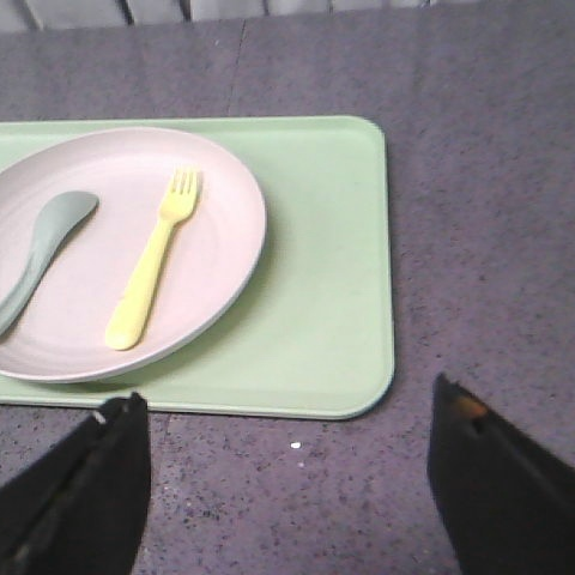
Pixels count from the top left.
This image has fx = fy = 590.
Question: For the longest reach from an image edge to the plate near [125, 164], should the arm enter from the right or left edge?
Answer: Right.

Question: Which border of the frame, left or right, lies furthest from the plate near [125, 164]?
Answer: Right.

